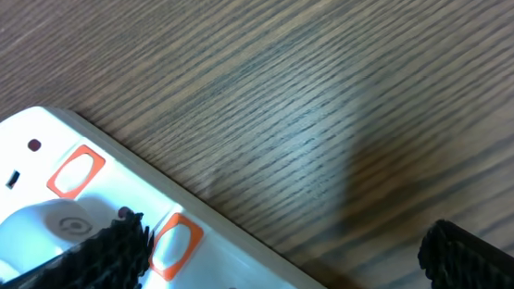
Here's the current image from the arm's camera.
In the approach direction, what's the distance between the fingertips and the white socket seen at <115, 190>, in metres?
about 0.030 m
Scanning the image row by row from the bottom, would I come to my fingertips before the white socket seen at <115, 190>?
yes
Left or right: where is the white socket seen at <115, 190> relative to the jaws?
left
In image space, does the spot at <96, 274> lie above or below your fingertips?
below
